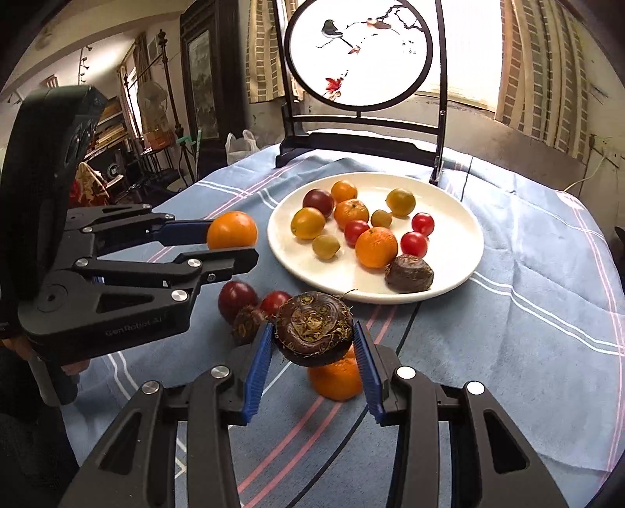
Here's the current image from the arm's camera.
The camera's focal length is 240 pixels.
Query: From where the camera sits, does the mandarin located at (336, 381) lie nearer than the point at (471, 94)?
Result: yep
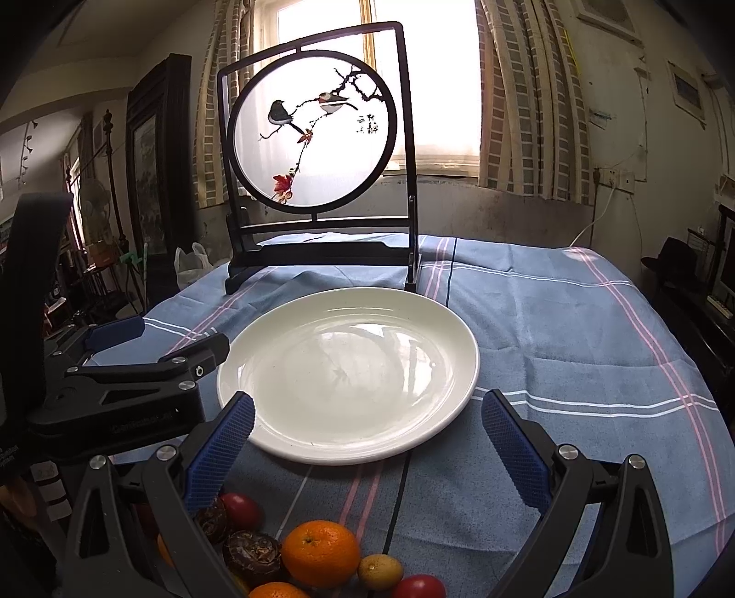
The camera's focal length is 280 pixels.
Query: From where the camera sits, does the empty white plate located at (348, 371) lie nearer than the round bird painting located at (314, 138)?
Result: yep
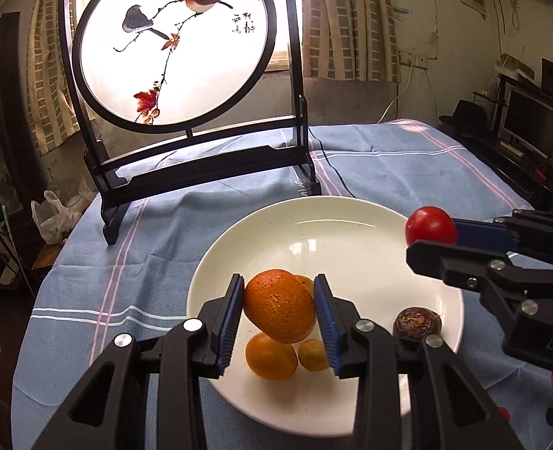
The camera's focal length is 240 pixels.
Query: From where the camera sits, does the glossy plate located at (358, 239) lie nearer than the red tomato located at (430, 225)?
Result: nope
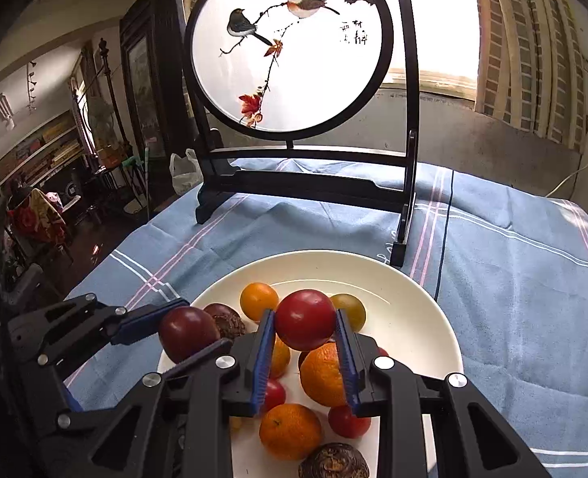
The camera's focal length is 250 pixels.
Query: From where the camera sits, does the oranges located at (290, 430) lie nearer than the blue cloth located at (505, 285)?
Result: yep
